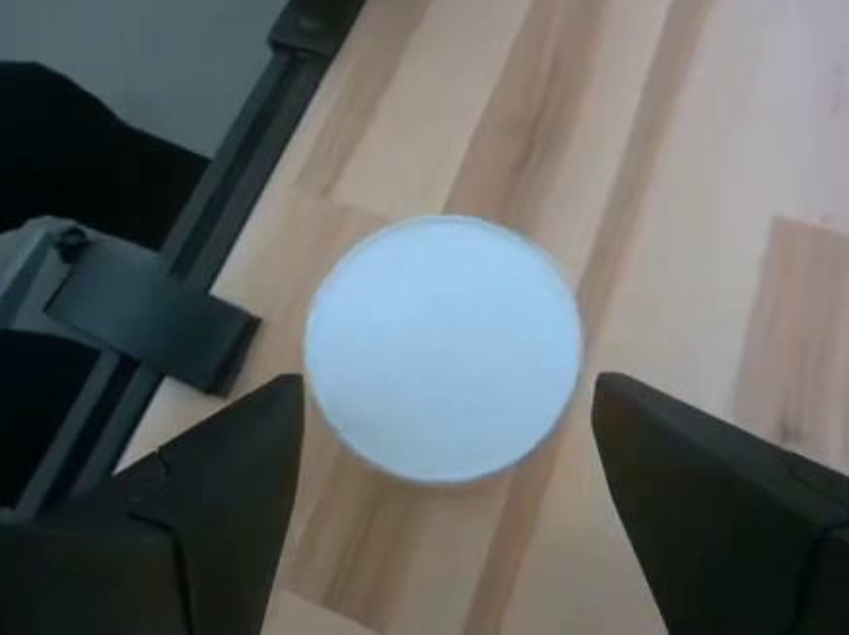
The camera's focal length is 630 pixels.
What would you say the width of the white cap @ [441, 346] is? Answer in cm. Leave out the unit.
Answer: 4.7
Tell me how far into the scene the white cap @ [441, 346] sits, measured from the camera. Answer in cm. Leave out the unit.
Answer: 10.6
